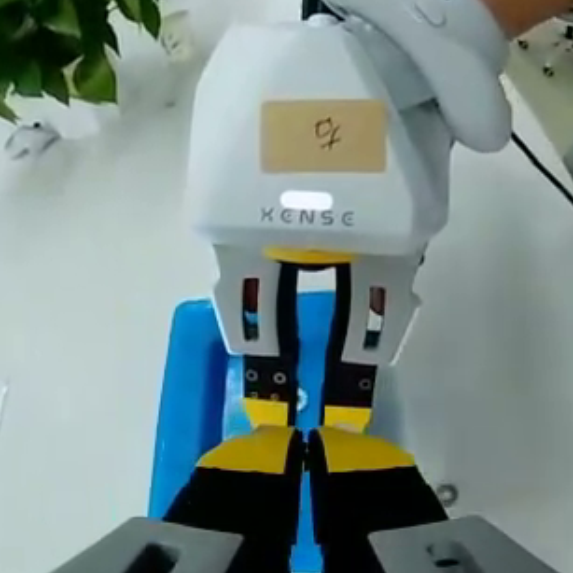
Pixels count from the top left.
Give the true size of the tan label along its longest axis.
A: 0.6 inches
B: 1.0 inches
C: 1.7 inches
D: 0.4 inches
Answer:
B
